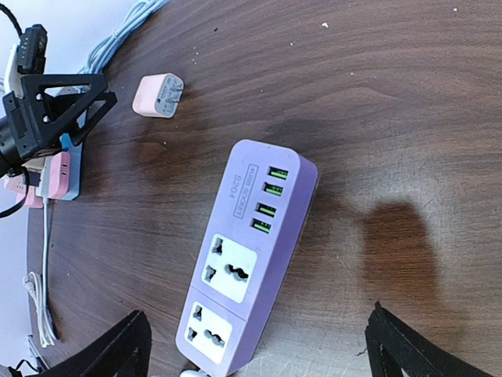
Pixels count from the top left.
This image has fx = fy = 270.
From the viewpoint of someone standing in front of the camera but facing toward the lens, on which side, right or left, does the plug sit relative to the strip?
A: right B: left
A: right
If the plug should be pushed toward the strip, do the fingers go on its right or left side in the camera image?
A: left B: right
A: left
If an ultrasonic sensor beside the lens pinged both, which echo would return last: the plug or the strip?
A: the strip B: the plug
B: the plug
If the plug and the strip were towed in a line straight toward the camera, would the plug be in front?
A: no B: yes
A: no
